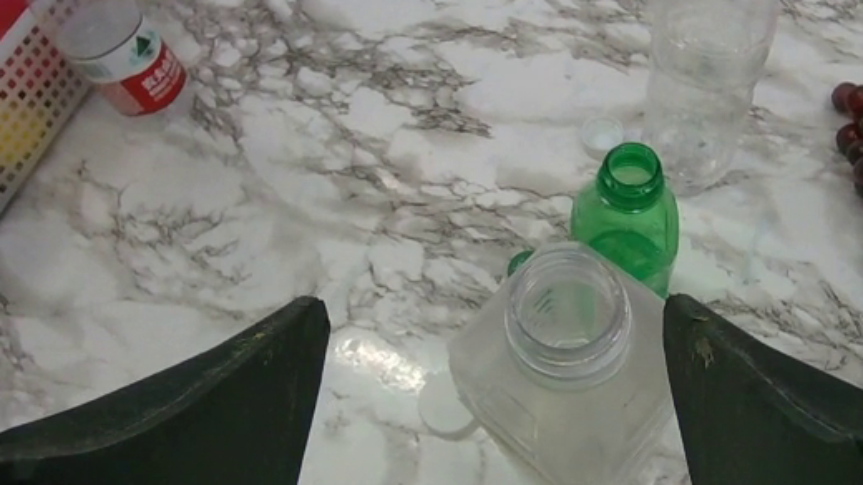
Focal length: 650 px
To tow the small white cap located at (x=445, y=416) farther from the small green bottle located at (x=626, y=216), which way should the robot drag it, left or right? Answer: left
Starting from the centre of the picture, which direction leads away from the small green bottle located at (x=626, y=216), left or right? Answer: left
Cropping in from just one edge, from which edge, top or bottom, would the small white cap located at (x=445, y=416) survive longer than the small green bottle located at (x=626, y=216)? Answer: top
